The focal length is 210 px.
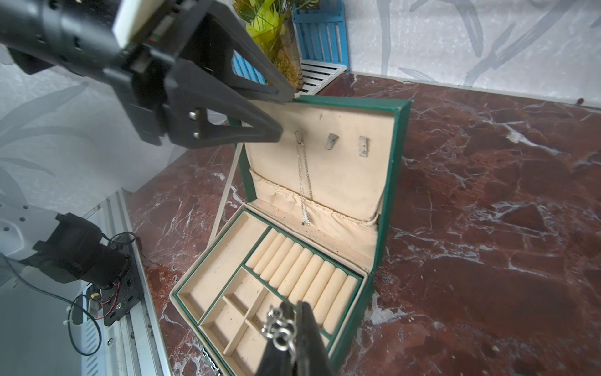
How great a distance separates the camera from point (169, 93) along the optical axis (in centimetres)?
12.6

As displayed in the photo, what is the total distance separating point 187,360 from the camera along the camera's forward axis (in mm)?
303

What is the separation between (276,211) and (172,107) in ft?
0.713

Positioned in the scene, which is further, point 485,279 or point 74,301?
point 74,301

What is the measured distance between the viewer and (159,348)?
326 millimetres

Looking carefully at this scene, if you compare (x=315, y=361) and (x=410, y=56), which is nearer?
(x=315, y=361)

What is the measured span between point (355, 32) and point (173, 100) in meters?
0.629

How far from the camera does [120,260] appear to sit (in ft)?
1.404

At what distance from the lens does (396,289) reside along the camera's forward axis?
0.274 metres

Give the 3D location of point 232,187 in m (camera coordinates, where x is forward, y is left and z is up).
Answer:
(0.495, 0.144, 0.005)

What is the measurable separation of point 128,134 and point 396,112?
73.9cm

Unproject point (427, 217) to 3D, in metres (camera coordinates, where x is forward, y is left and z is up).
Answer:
(0.315, -0.199, -0.038)

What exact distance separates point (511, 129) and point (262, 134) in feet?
1.434

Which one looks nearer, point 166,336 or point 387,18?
point 166,336

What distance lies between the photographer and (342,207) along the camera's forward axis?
9.96 inches

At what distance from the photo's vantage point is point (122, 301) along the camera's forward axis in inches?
15.22

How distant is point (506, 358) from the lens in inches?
8.27

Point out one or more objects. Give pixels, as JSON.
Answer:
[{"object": "thin necklace", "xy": [304, 183]}, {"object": "chunky jewelry chain", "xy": [280, 329]}]
